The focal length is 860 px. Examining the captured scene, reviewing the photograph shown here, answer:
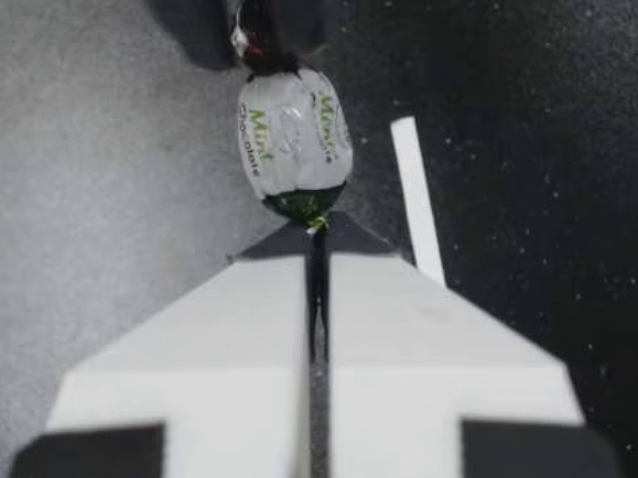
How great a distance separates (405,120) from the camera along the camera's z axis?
33.6 cm

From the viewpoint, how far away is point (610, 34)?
1.060 feet

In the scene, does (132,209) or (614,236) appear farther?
(132,209)

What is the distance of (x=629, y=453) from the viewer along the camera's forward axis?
1.009 feet

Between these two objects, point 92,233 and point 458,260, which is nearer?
point 458,260

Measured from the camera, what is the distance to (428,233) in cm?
33.0

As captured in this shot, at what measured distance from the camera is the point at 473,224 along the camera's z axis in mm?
327

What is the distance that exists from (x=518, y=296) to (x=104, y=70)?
0.195 m

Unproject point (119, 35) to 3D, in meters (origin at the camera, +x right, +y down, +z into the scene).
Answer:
(-0.085, -0.086, 0.364)

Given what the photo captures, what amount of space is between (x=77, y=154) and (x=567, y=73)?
7.94 inches

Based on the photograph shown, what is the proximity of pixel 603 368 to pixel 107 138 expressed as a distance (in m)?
0.218

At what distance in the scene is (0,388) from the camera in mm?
361

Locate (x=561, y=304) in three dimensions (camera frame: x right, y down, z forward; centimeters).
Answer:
(9.0, 2.4, 31.7)

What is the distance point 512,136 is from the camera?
12.87 inches

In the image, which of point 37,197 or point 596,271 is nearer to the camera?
point 596,271

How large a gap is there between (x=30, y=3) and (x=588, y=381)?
279 millimetres

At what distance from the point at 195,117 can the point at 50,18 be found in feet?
0.268

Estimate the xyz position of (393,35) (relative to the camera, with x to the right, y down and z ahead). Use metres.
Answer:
(0.029, -0.080, 0.340)

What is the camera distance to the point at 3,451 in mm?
358

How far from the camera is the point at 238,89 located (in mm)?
352

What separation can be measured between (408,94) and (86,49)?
140 mm
